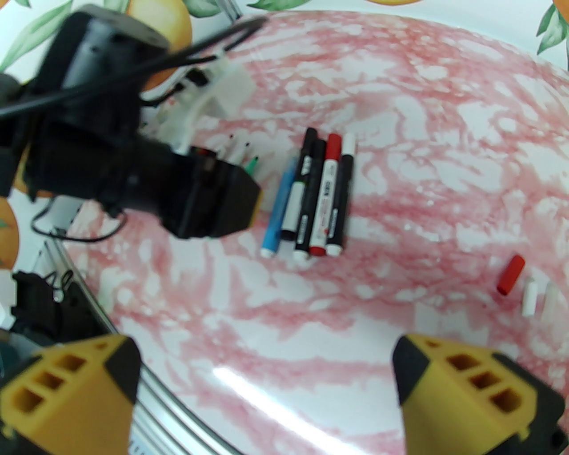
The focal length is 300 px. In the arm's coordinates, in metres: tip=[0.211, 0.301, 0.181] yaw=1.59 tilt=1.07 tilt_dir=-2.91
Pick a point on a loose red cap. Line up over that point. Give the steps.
Loose red cap: at (510, 274)
Where the gripper would land: (345, 367)
Error right in the picture ≈ 0.170 m
Error up in the picture ≈ 0.047 m
Picture right, in the arm's axes = (cos(yaw), sin(yaw)) = (cos(1.59), sin(1.59)) = (-0.019, 1.000)
Picture up, in the arm's axes = (-sin(yaw), cos(yaw)) = (-1.000, -0.019)
Move = error right * picture right + error up * picture up = 0.170 * (-0.019, 1.000) + 0.047 * (-1.000, -0.019) = (-0.050, 0.169) m
New position = tip + move = (0.211, 0.301) + (-0.050, 0.169) = (0.161, 0.470) m
Length of the move = sqrt((-0.050)^2 + 0.169^2) = 0.176 m
Lined up already (within 0.02 m)? 0.176 >= 0.02, so no
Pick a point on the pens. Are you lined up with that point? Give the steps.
Pens: at (311, 195)
Where the gripper would land: (345, 367)
Error right in the picture ≈ -0.015 m
Error up in the picture ≈ 0.173 m
Picture right, in the arm's axes = (cos(yaw), sin(yaw)) = (cos(1.59), sin(1.59)) = (-0.019, 1.000)
Picture up, in the arm's axes = (-sin(yaw), cos(yaw)) = (-1.000, -0.019)
Move = error right * picture right + error up * picture up = -0.015 * (-0.019, 1.000) + 0.173 * (-1.000, -0.019) = (-0.173, -0.018) m
New position = tip + move = (0.211, 0.301) + (-0.173, -0.018) = (0.038, 0.283) m
Length of the move = sqrt((-0.173)^2 + (-0.018)^2) = 0.174 m
Lined up (within 0.02 m)? 0.174 >= 0.02, so no
